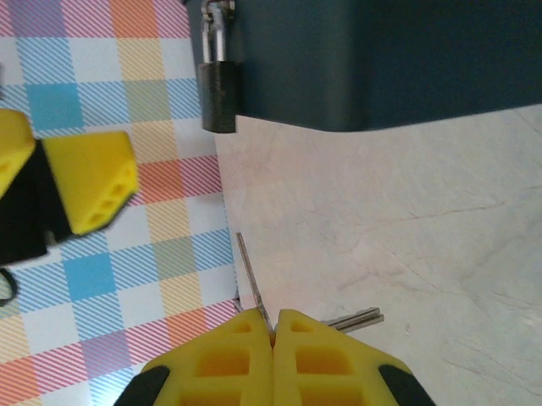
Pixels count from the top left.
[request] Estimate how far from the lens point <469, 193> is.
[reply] Approximately 18.7 cm
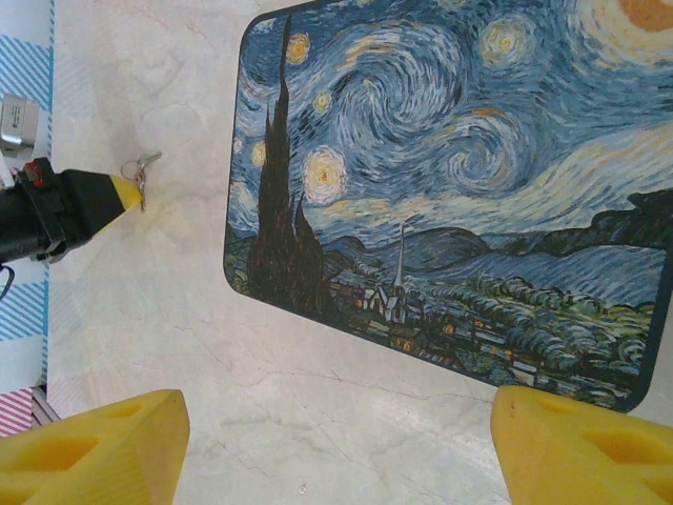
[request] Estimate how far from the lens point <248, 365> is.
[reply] Approximately 31.8 cm
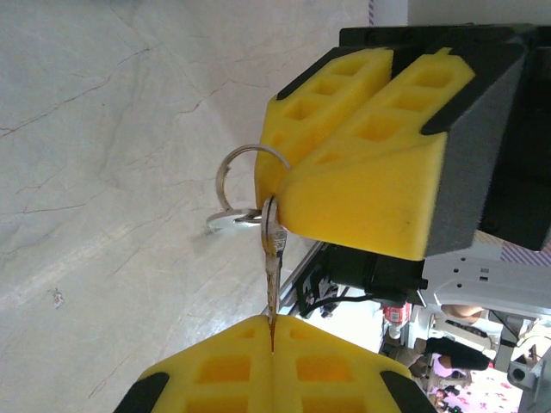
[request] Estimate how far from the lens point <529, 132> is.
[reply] Approximately 10.6 cm
